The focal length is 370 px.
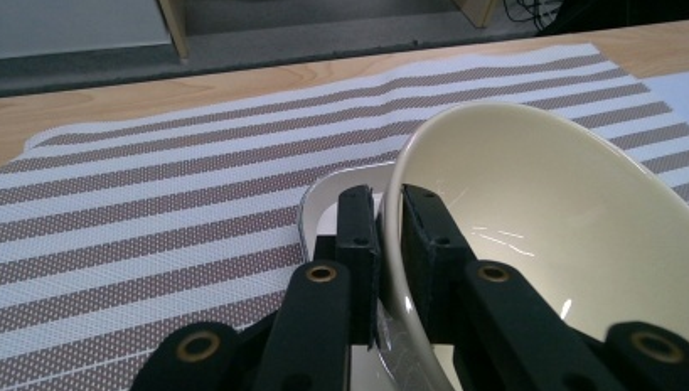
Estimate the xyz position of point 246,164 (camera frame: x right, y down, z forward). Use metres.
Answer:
(-0.057, -0.018, 0.213)

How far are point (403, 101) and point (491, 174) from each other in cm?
11.9

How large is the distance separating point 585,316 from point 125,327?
188 mm

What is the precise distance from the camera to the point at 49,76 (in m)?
1.08

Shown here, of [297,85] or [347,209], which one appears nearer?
[347,209]

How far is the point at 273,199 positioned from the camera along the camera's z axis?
201 mm

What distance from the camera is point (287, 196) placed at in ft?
0.66

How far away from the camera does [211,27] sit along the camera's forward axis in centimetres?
133.6

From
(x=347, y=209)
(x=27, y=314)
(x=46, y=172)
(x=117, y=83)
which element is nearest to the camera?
(x=347, y=209)

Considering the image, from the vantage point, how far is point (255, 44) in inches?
51.02

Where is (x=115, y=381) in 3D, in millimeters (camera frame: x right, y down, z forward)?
(-91, 74, 146)

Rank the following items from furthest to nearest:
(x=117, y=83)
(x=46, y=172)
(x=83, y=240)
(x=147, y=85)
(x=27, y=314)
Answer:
(x=117, y=83)
(x=147, y=85)
(x=46, y=172)
(x=83, y=240)
(x=27, y=314)

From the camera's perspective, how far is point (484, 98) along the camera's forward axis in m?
0.26

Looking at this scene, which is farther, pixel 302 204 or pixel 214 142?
pixel 214 142

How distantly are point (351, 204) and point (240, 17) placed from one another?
1512mm

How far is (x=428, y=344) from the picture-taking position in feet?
0.23

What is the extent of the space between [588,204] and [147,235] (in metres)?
0.20

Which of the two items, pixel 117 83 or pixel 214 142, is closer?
pixel 214 142

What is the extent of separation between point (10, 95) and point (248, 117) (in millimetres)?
1220

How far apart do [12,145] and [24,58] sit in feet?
3.98

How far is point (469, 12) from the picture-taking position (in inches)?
59.15

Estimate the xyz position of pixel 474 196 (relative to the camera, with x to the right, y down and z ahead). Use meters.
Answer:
(0.056, 0.000, 0.157)

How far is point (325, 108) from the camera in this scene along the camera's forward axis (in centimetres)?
24.9
